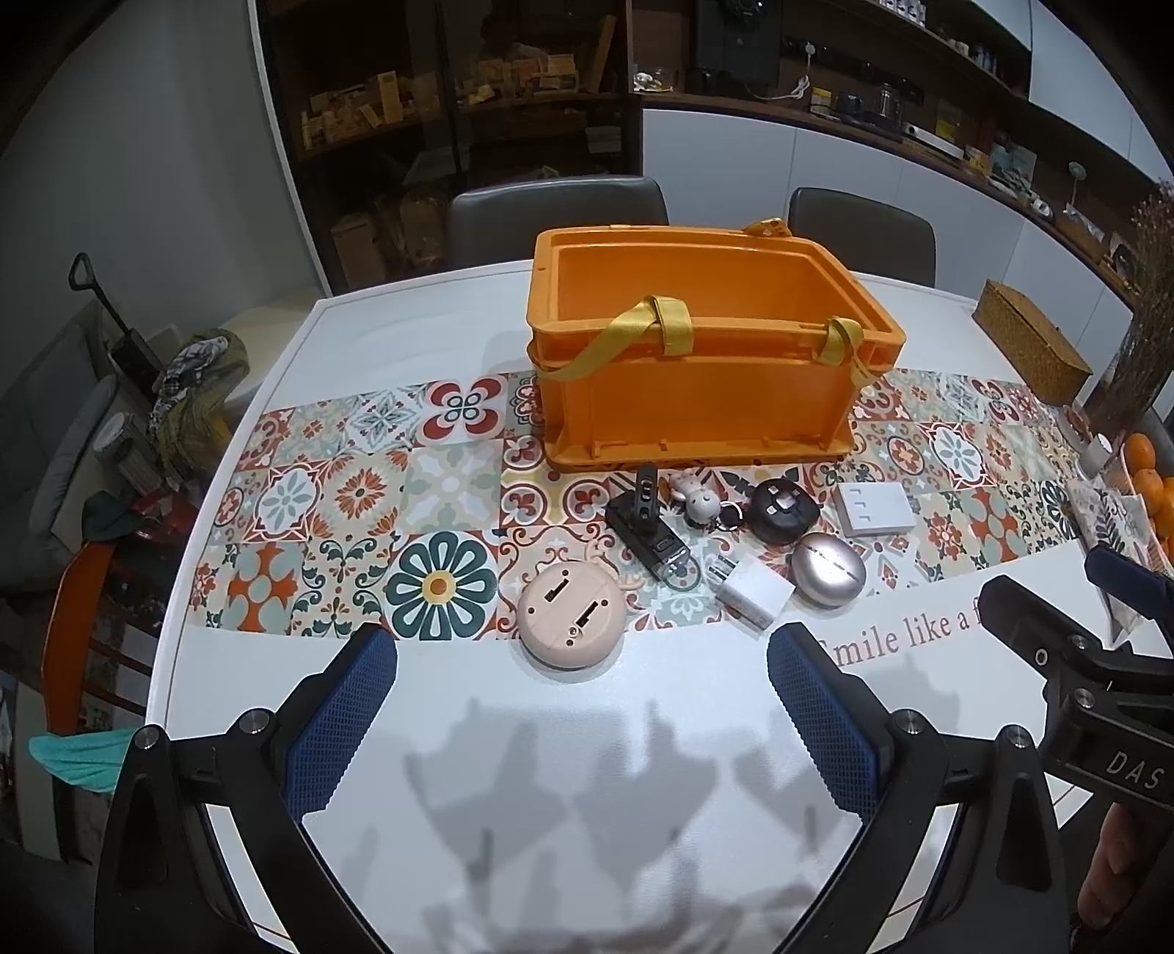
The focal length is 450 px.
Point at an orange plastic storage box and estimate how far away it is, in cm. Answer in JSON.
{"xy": [776, 349], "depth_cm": 28.7}
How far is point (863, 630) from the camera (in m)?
0.29
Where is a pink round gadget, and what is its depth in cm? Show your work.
Location: (572, 610)
Opposite edges: (517, 615), (625, 615)
Size in pixels = 625 - 517 = 108 px
Real size: about 6.9 cm
Distance from the camera = focal length * real size / size in pixels = 450 * 6.9 / 108 = 28.8 cm
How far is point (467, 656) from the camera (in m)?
0.30
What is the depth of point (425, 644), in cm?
30.3
